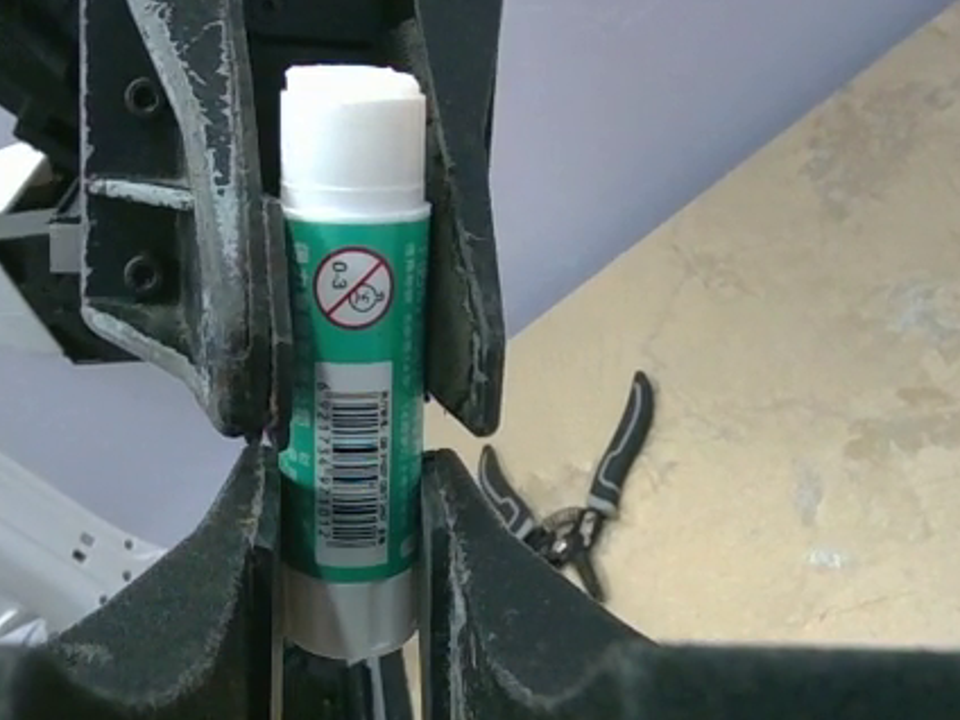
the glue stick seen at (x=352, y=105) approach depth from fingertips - 1.5 cm
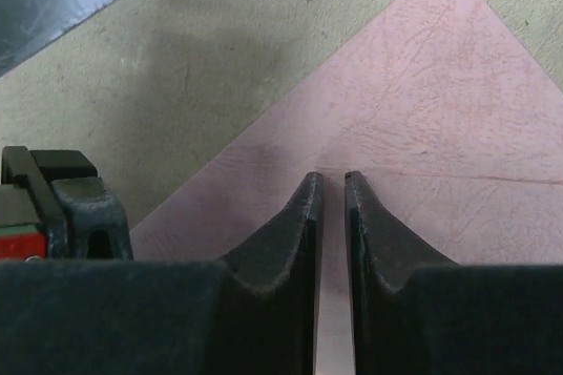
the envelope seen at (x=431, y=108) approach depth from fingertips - 2.5 cm
